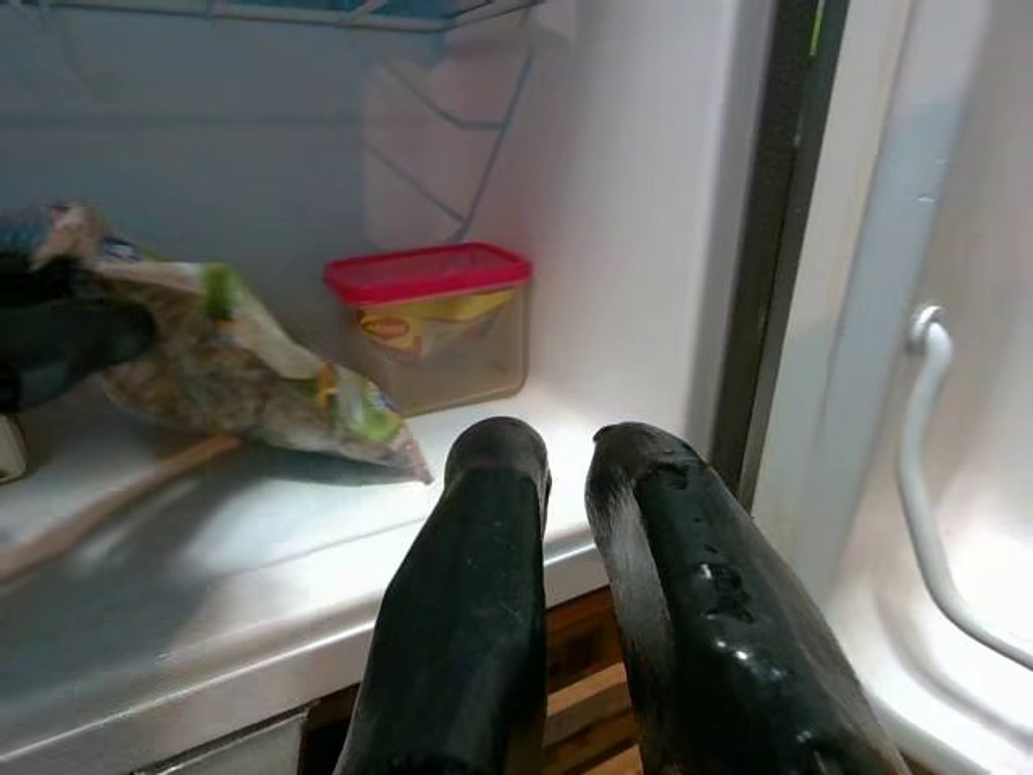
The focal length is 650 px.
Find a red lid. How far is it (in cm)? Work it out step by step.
Pixel: (468, 267)
Endpoints: (330, 285), (525, 260)
Size in the image = sqrt((525 - 330)^2 + (285 - 260)^2) = 197 px
True size ≈ 9.8 cm
Distance from the camera = focal length * true size / size in the image = 650 * 9.8 / 197 = 32.3 cm
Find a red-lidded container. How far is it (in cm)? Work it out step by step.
Pixel: (436, 322)
Endpoints: (346, 341), (525, 317)
Size in the image = sqrt((525 - 346)^2 + (341 - 317)^2) = 181 px
True size ≈ 9.4 cm
Distance from the camera = focal length * true size / size in the image = 650 * 9.4 / 181 = 33.8 cm
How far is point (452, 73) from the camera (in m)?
0.364
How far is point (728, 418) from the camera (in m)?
0.247
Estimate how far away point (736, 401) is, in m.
0.244
